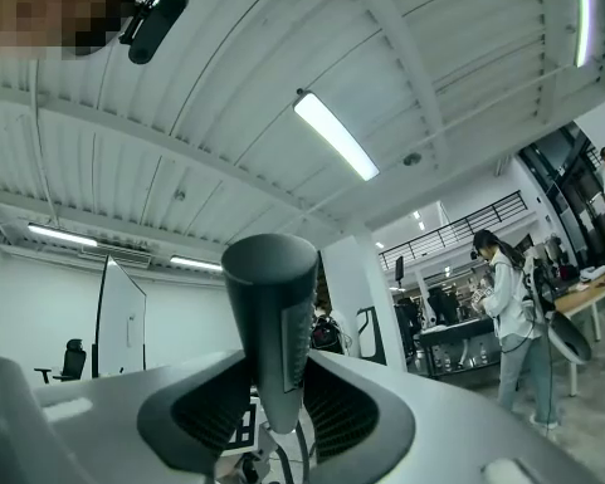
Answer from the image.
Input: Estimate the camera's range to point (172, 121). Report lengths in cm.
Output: I'd estimate 131.9 cm.
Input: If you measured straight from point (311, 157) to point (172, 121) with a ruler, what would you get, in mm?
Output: About 1440 mm, straight-line.
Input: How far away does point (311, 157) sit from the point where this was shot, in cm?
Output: 208.7 cm, roughly.
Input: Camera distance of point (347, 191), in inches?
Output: Estimated at 107.8 in.
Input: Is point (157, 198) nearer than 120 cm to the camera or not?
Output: No
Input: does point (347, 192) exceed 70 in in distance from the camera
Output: Yes
